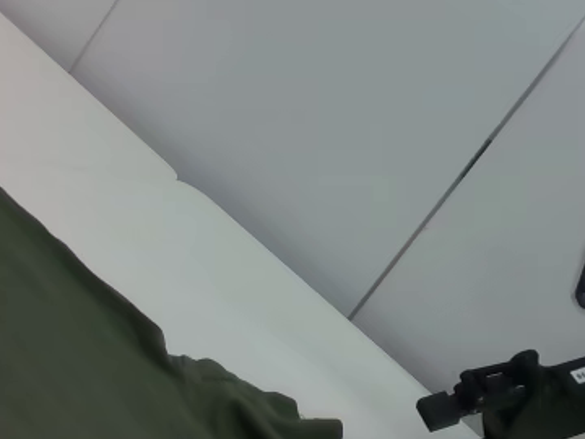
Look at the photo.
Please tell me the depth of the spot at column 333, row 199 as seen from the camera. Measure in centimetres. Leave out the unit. 89.9
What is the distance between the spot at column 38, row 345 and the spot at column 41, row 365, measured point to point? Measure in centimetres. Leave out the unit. 1.5
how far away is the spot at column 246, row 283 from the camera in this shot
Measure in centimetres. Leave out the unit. 77.2
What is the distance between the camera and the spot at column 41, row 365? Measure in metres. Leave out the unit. 0.470
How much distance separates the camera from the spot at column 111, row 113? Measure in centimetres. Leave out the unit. 95.4
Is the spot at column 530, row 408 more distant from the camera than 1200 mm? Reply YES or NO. NO
